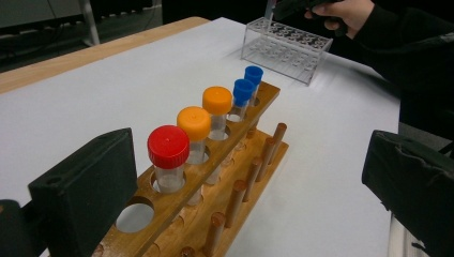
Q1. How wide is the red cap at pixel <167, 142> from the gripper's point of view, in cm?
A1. 2.0 cm

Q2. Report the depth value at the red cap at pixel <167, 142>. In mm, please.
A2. 118 mm

